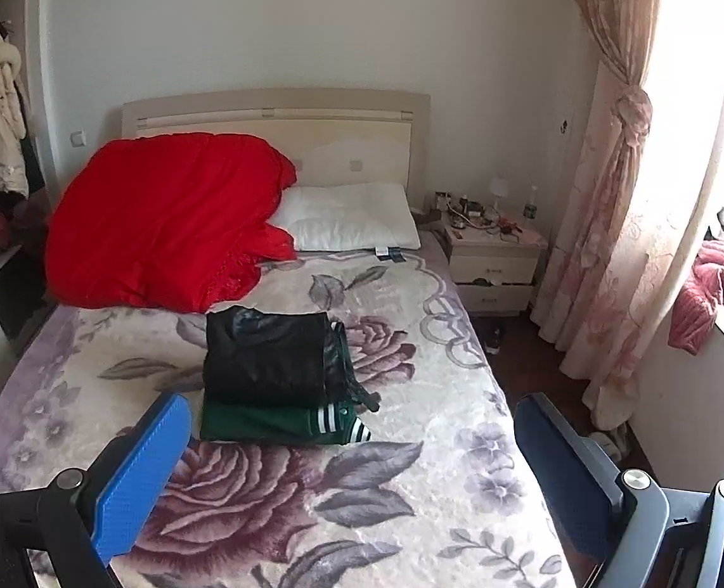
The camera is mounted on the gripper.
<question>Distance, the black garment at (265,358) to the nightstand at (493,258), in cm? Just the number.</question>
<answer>148.8</answer>
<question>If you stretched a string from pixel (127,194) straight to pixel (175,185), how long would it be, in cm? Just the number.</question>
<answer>22.0</answer>
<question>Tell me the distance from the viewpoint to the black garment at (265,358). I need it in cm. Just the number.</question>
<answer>87.7</answer>
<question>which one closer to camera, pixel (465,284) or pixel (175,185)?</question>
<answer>pixel (175,185)</answer>
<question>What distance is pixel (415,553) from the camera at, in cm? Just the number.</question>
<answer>69.0</answer>
